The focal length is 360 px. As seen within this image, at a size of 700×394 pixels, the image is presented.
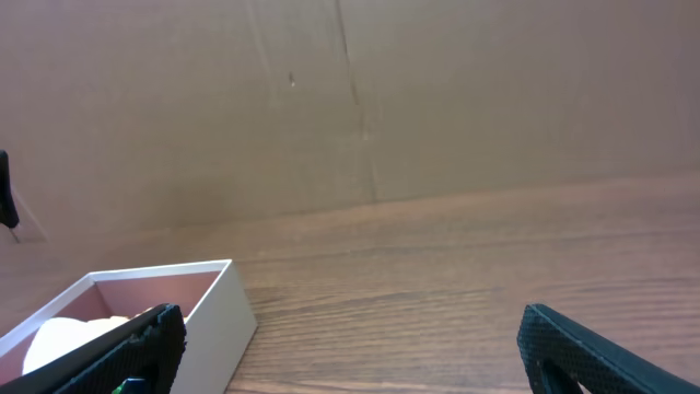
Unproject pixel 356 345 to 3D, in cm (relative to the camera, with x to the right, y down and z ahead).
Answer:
(0.9, 14.9, 35.1)

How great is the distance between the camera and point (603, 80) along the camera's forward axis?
0.51 m

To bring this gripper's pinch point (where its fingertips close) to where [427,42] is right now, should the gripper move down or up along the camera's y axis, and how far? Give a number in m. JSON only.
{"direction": "up", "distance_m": 0.264}

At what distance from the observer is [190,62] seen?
605 mm

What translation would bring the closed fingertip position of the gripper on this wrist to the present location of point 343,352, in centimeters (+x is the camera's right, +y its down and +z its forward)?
(-0.3, 11.9, 25.1)

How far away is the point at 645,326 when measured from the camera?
30.1 cm

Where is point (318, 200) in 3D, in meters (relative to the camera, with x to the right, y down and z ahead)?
(-0.053, 0.010, 0.672)

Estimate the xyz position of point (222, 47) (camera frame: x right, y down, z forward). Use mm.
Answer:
(-206, -245, 585)

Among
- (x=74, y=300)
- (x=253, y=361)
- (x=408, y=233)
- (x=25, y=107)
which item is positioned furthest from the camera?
(x=25, y=107)

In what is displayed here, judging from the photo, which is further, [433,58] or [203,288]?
[433,58]

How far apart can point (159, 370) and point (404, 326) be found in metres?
0.31

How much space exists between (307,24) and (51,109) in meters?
0.55

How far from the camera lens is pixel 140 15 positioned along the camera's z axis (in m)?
0.59

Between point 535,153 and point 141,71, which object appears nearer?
point 535,153

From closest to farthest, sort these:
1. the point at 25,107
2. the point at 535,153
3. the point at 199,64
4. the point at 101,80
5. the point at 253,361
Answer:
the point at 253,361
the point at 535,153
the point at 199,64
the point at 101,80
the point at 25,107

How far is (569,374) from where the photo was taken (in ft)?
0.24

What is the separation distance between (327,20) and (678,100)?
52.0 cm

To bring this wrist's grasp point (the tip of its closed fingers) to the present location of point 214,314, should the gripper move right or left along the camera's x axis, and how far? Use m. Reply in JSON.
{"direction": "left", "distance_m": 0.122}

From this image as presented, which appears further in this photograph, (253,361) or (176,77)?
(176,77)

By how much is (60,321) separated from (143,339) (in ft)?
1.25

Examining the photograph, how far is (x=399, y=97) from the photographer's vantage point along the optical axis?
0.57 metres

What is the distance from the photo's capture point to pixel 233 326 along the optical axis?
0.36 meters

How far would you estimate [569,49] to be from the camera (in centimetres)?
50.0

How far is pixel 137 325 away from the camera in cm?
7.8

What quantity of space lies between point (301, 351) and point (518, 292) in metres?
0.23

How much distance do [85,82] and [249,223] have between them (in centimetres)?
40.2

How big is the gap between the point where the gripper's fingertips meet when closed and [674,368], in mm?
313
